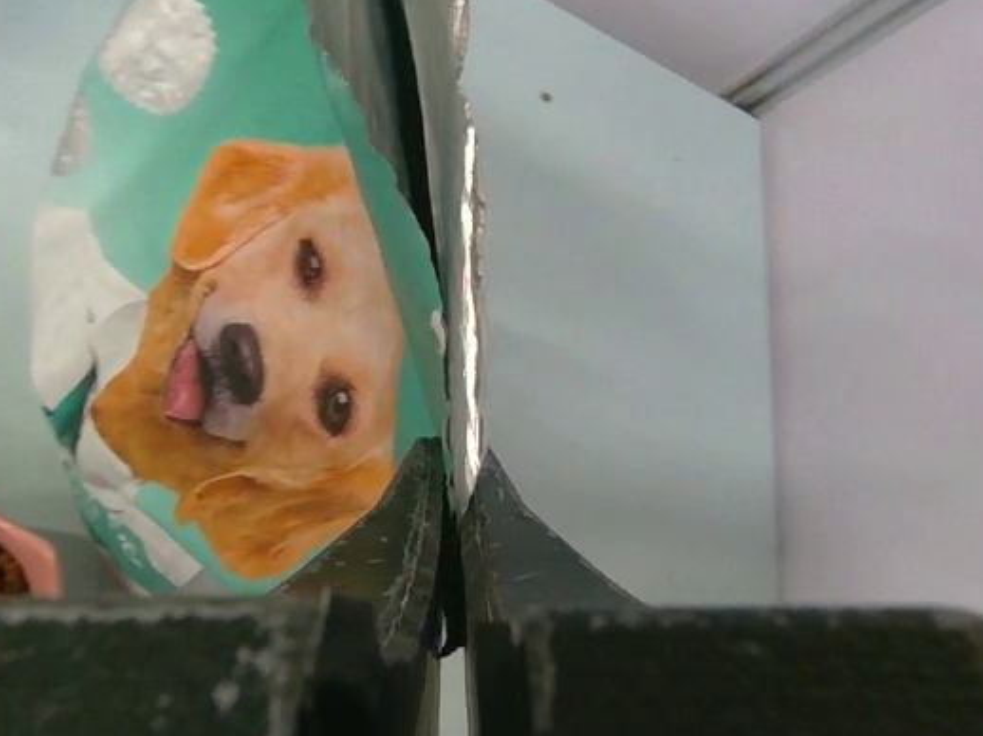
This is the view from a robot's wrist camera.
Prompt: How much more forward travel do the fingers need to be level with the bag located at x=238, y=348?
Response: around 0.059 m

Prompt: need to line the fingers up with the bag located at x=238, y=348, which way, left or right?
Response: left

